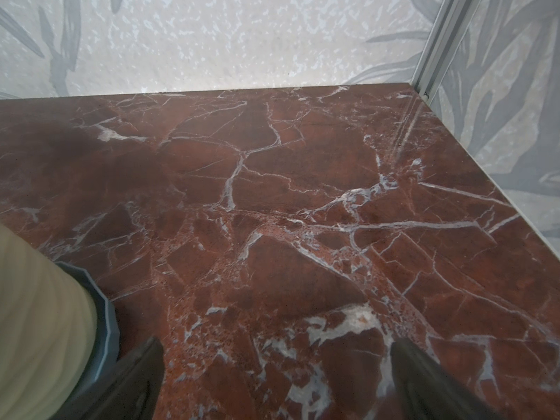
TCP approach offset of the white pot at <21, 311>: 0.01 m
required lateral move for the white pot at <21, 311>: left
